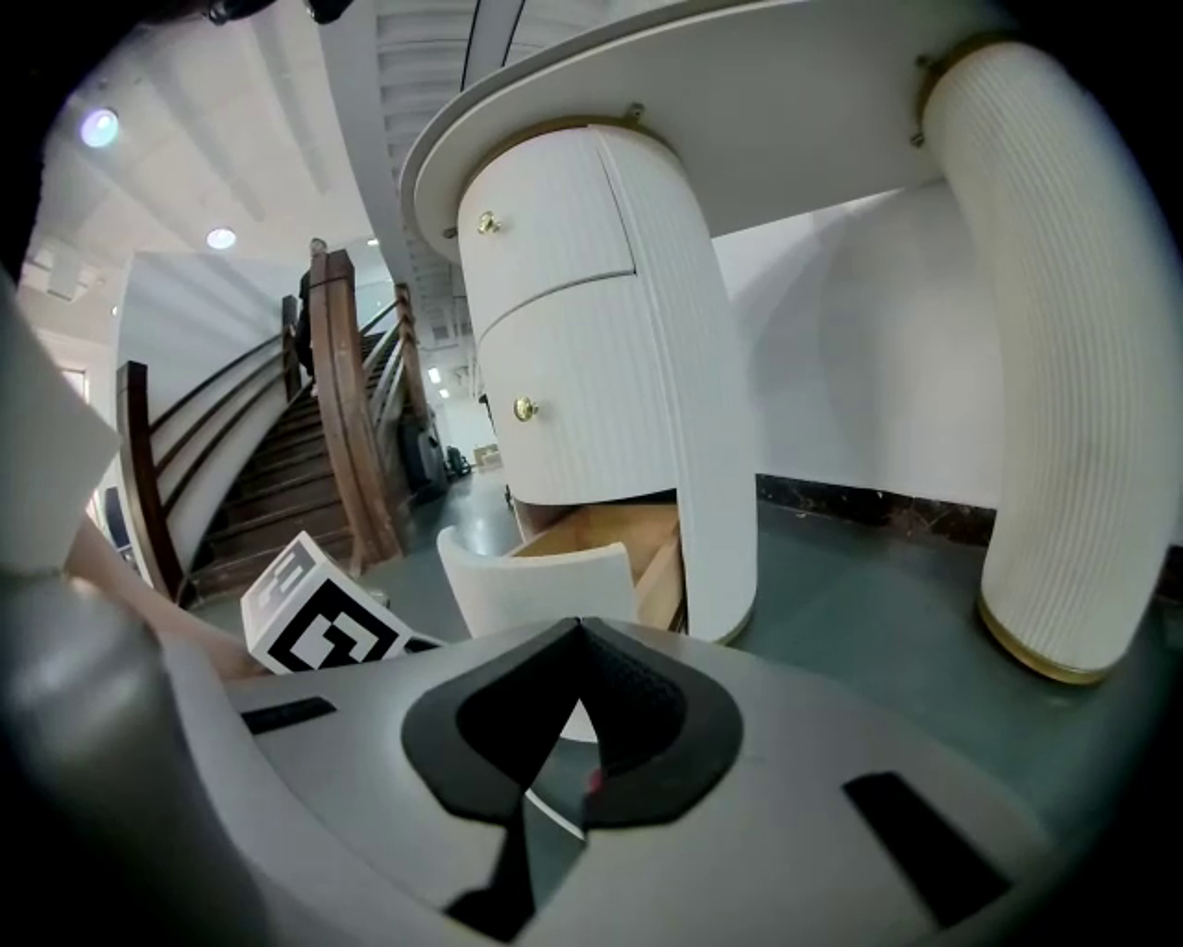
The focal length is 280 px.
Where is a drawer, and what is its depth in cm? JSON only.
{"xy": [577, 350], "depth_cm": 26.3}
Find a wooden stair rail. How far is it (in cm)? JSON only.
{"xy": [359, 474], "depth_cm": 96.9}
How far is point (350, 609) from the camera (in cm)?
10.7
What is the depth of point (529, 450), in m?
0.318
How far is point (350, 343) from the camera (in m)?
0.876
